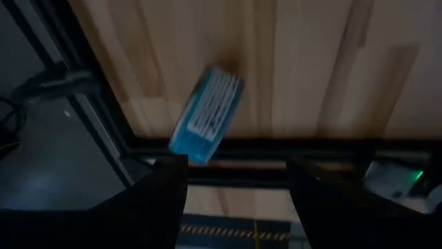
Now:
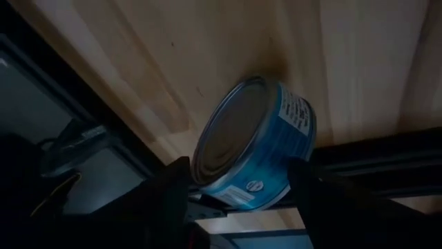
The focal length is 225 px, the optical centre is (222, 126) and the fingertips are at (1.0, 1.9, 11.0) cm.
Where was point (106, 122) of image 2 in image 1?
[91, 70]
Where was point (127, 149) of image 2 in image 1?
[103, 102]
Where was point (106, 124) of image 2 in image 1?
[91, 70]
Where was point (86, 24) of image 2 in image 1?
out of view
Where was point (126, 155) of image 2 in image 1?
[100, 108]
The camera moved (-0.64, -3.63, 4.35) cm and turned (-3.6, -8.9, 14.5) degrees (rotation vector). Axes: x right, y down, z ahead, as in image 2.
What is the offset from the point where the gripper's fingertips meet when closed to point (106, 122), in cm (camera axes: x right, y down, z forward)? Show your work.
Same point in image 1: (91, 70)
Lens distortion: small
Corrected for the turn = (91, 70) rotated by (3.6, 8.9, -14.5) degrees = (122, 88)
Parallax in y = 88 - 122 = -34 px
Pixels from centre = 88 - 126 = -38 px
Depth = (focal length · move down - pixels from centre · move ahead) / parallax = (225 · (-3.63) - (-38) · 4.35) / (-34) = (-816.75 - (-165.3)) / (-34) = -651.45 / (-34) = 19.2 cm
Right of the camera = (x - centre x) · depth / focal length = (106 - 222) · 19.2 / 225 = -9.9 cm
Down from the camera = (y - centre y) · depth / focal length = (122 - 126) · 19.2 / 225 = -0.3 cm
From the fingertips = (right, down, depth) - fingertips = (-9.9, -0.3, 19.2) - (1.0, 1.9, 11.0) = (-10.9, -2.2, 8.2) cm
Is that point where the fingertips would close? no
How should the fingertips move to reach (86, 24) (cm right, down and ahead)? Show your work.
Same point in image 1: out of view, so can't triangulate
Depth by eye ≈ 14.4 cm
Right of the camera = (x - centre x) · depth / focal length = (86 - 222) · 14.4 / 225 = -8.7 cm
Down from the camera = (y - centre y) · depth / focal length = (24 - 126) · 14.4 / 225 = -6.5 cm
From the fingertips = (right, down, depth) - fingertips = (-8.7, -6.5, 14.4) - (1.0, 1.9, 11.0) = (-9.7, -8.4, 3.4) cm
Is that point where the fingertips would close? no
